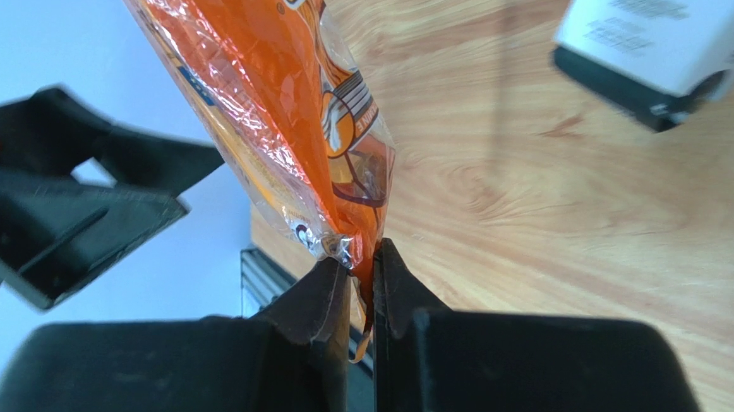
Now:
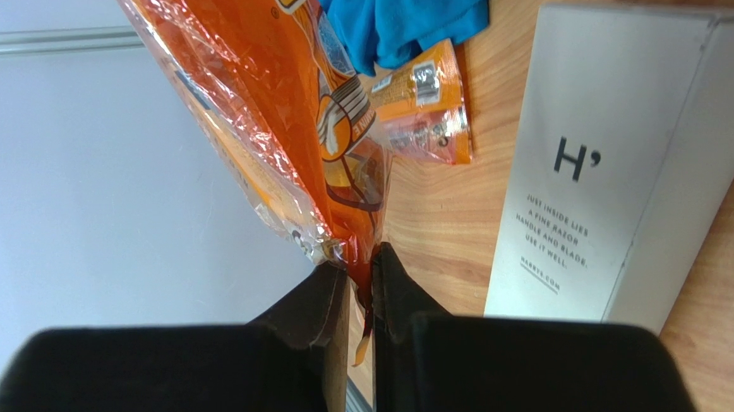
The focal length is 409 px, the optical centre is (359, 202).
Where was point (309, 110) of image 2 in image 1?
moved
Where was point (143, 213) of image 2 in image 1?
[29, 12]
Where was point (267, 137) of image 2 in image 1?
moved
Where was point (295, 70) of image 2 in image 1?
moved
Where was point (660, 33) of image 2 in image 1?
out of view
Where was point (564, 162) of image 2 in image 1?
out of view
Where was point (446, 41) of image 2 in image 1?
out of view
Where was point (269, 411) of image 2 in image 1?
on the gripper
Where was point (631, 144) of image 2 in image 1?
out of view
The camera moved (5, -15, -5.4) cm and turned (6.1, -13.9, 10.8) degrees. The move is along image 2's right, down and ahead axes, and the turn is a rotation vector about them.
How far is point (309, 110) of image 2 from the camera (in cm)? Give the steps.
Same point in image 1: it moved, so can't triangulate
Depth by eye ≈ 10.6 cm
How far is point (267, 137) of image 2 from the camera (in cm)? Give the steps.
Same point in image 1: it moved, so can't triangulate
Depth by eye ≈ 10.2 cm
